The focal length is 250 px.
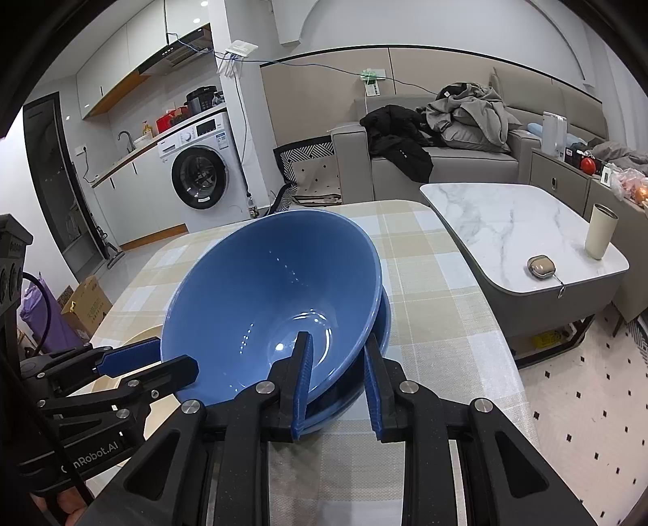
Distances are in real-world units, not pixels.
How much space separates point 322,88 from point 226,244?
6.809 feet

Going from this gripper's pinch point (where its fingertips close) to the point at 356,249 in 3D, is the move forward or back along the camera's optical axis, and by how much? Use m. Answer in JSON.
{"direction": "forward", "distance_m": 0.038}

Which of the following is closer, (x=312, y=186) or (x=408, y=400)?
(x=408, y=400)

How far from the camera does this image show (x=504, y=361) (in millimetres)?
203

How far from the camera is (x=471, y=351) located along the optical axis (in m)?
0.22

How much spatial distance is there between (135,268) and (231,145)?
54.33 inches

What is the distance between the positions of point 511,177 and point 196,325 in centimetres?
178.9

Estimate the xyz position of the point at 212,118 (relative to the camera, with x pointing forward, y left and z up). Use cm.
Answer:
(126.1, 82.8, 108.6)

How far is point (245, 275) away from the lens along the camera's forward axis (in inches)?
8.71

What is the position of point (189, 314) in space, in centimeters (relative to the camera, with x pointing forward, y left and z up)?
(19.0, 12.8, -3.0)

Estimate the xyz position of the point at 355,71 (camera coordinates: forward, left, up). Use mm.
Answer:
(1489, -164, 1696)

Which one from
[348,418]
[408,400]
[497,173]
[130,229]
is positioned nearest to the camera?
[408,400]

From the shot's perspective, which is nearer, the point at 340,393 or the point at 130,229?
the point at 340,393

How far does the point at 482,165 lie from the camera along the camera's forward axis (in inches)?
47.60

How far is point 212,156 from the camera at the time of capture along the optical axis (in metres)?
1.41

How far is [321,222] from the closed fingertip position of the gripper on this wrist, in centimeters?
10.3

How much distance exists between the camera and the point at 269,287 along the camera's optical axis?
225 millimetres

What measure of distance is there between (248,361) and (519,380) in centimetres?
26.4

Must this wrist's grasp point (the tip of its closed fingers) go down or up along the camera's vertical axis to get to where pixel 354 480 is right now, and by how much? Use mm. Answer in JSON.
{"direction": "down", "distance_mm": 125}

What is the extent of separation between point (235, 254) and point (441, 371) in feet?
0.74

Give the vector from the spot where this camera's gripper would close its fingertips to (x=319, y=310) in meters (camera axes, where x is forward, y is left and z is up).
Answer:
(0.079, 0.014, 0.011)

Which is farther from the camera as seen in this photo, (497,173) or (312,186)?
(312,186)

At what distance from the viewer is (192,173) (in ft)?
5.20

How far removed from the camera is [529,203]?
65.3 cm

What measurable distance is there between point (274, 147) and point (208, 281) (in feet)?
6.72

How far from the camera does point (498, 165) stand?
46.84 inches

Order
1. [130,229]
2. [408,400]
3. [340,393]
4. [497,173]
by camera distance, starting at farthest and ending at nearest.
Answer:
[130,229]
[497,173]
[340,393]
[408,400]
